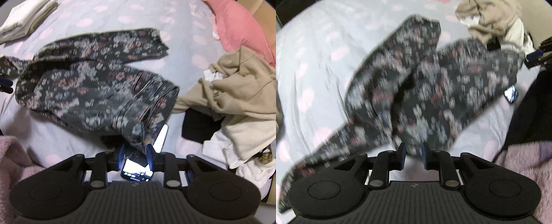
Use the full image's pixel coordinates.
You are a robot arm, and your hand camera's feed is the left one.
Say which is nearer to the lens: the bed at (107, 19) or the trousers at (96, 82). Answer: The trousers is closer to the camera.
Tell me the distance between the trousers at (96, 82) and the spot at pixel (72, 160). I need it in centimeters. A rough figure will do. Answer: They're about 28 centimeters apart.
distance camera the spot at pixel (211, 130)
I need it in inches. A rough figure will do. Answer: 13 inches or so.
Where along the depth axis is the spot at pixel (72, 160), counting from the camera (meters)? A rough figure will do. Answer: Roughly 0.08 meters from the viewpoint.
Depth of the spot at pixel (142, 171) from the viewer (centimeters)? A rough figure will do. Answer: Somewhere near 29 centimeters.
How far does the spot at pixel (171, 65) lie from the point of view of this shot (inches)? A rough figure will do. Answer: It's about 15 inches away.
